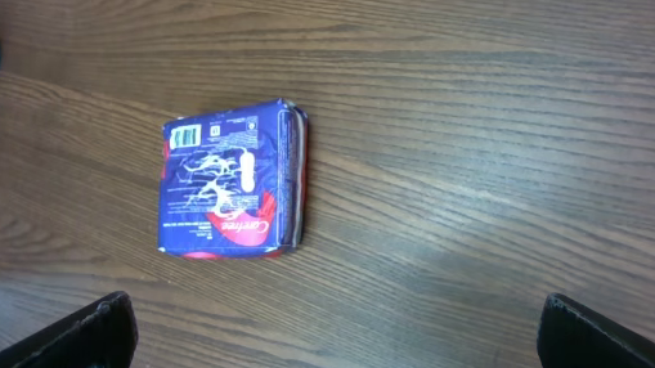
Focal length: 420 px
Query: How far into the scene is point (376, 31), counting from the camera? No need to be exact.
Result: ~0.37 meters.
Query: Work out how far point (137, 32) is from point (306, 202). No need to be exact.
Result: ~0.28 meters.
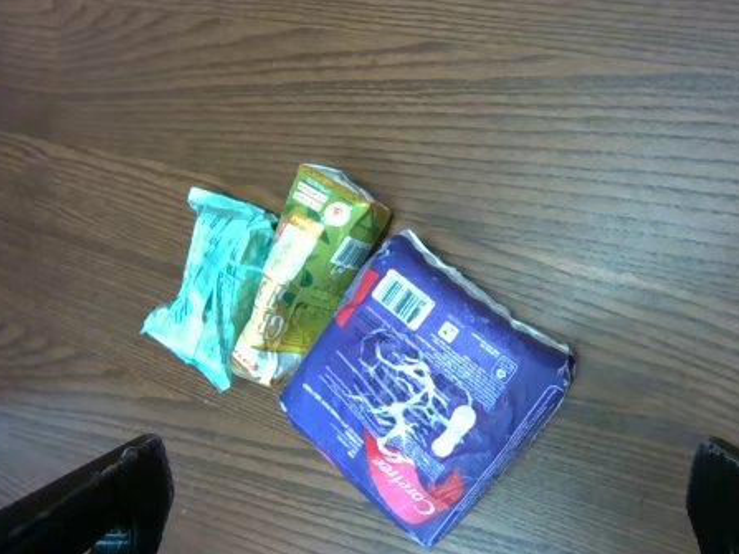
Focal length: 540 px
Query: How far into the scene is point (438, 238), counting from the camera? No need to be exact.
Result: ~0.34 meters.
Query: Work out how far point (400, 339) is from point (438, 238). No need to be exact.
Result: ~0.09 meters.
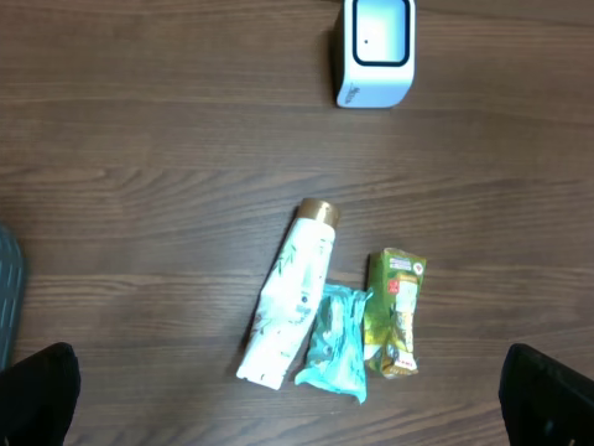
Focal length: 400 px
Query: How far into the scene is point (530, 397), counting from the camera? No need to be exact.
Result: ~0.08 meters.
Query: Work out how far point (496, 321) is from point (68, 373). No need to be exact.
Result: ~0.53 meters.
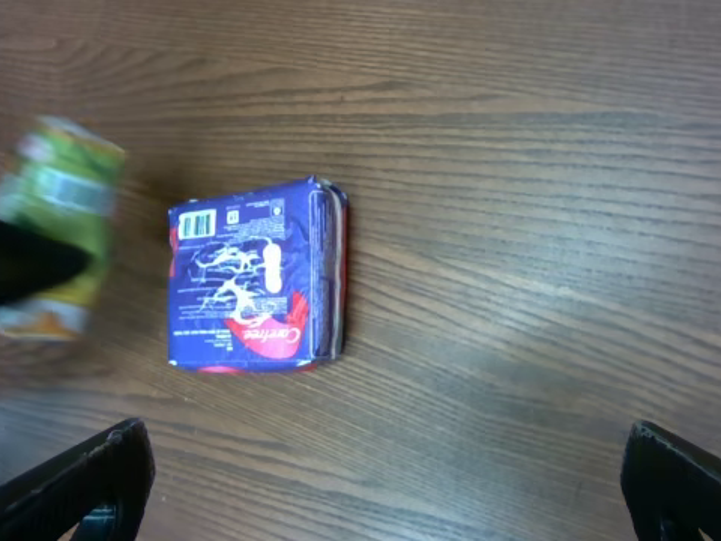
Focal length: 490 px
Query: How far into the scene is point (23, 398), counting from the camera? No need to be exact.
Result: ~0.47 meters.
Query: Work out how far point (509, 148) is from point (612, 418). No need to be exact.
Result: ~0.19 meters.
